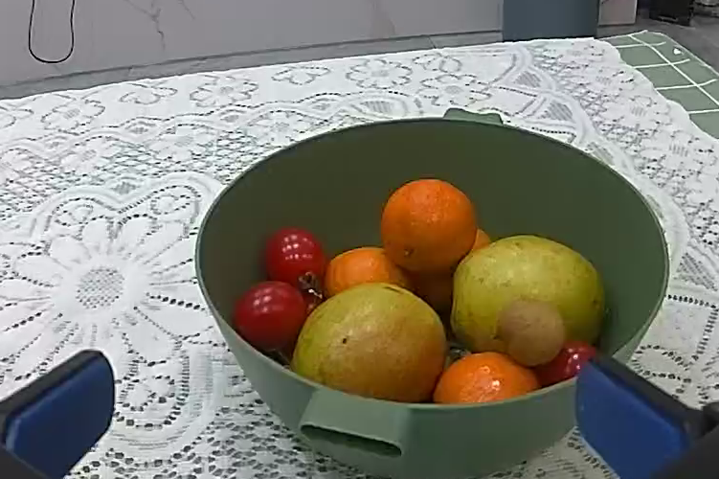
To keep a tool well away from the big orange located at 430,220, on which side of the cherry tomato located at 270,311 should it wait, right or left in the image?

left

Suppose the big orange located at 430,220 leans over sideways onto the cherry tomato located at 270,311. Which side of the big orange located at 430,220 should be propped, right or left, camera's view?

left

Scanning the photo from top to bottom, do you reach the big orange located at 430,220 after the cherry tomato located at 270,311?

no

